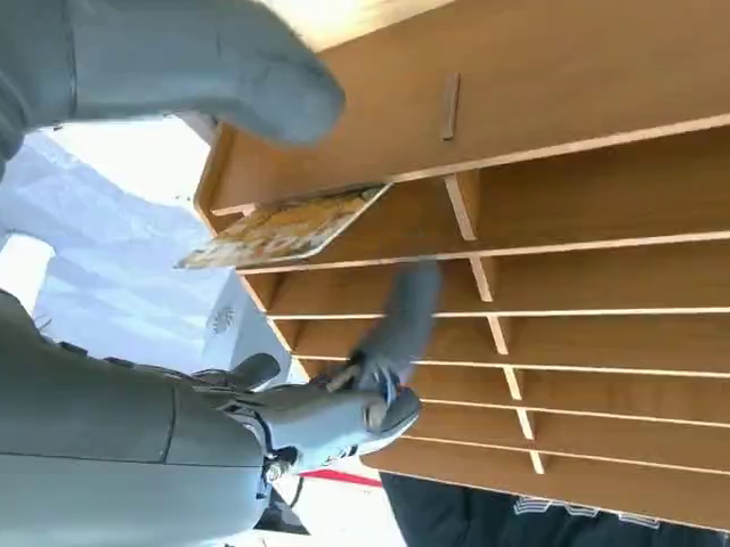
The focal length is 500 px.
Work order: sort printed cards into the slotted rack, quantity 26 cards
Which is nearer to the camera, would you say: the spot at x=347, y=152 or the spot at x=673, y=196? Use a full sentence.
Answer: Between the spot at x=347, y=152 and the spot at x=673, y=196, the one that comes first in depth is the spot at x=673, y=196.
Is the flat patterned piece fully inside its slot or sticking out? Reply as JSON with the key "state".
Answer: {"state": "sticking out"}
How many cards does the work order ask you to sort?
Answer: The work order asks for 26 cards to be sorted.
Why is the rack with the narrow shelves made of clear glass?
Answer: It isn't glass; it looks like brown wood.
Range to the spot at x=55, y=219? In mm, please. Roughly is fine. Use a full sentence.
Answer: Along the camera's viewing axis, the spot at x=55, y=219 is 2210 millimeters out.
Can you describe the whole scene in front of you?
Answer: A brown wooden rack with several narrow shelves fills much of the view, and a flat, yellow-patterned piece sticks out of one of its upper slots. Grey robot parts, including gripper fingers, reach in from the left. Behind them is a pale bluish area, and something dark is at the bottom.
